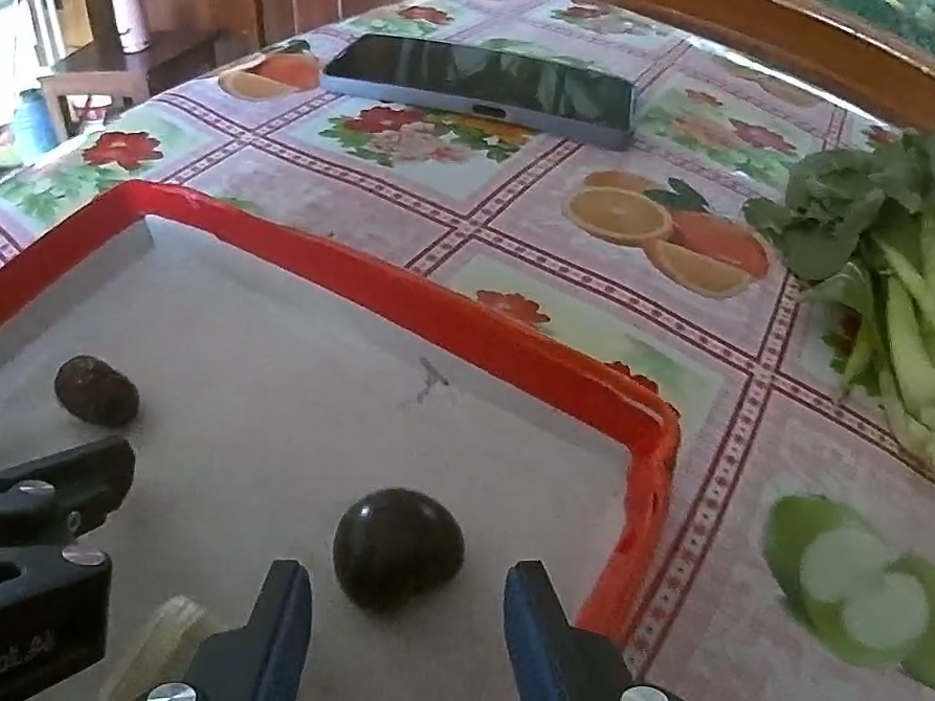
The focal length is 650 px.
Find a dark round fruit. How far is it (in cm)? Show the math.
Pixel: (398, 549)
Edges: (335, 575), (454, 519)
Size in pixels = √((454 − 335)² + (575 − 519)²) = 132 px
Actual size ≈ 2.8 cm
Distance = focal length × actual size / size in pixels = 650 × 2.8 / 132 = 13.8 cm
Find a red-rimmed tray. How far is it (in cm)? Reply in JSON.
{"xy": [645, 448], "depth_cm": 14.7}
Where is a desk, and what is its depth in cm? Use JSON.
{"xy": [823, 470], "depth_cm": 16.7}
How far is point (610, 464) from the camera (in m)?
0.16
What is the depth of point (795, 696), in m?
0.13
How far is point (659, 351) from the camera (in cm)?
19.8
